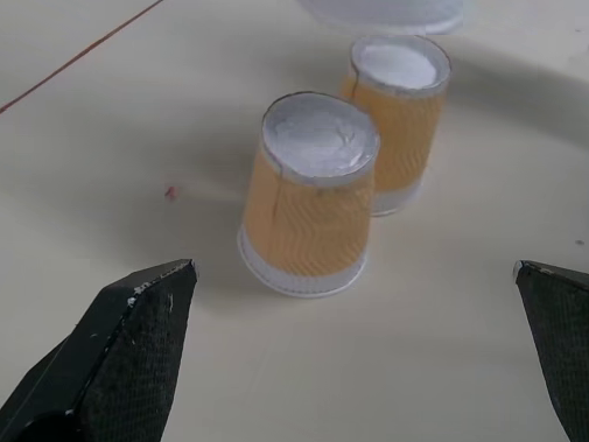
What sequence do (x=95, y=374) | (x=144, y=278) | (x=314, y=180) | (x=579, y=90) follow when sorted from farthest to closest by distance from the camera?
(x=579, y=90) → (x=314, y=180) → (x=144, y=278) → (x=95, y=374)

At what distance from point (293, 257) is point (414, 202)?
112 millimetres

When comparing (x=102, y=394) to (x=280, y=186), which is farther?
(x=280, y=186)

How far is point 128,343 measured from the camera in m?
0.07

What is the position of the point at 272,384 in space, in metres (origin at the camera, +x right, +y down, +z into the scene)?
(-0.011, 0.079, 0.220)

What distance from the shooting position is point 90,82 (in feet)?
1.10

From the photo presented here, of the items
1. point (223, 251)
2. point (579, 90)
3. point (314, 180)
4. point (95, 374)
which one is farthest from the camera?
point (579, 90)

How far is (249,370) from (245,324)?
2.4 cm

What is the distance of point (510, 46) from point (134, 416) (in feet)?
1.50

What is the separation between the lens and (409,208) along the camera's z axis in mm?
289

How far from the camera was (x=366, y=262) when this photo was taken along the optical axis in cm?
26.3

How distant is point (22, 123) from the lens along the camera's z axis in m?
0.31

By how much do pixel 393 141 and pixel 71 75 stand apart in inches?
9.50

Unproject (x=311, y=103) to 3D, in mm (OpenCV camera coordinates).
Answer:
(8, -52, 206)

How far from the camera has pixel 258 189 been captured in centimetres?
20.9

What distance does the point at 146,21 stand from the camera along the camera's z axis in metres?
0.39

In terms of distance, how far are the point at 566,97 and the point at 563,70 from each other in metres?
0.04

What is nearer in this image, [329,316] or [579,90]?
[329,316]

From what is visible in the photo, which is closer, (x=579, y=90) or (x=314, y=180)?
(x=314, y=180)

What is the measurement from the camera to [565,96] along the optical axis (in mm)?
382

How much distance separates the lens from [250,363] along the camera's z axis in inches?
8.83

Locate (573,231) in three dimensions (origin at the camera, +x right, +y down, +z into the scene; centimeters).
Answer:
(18.3, 0.7, 29.3)
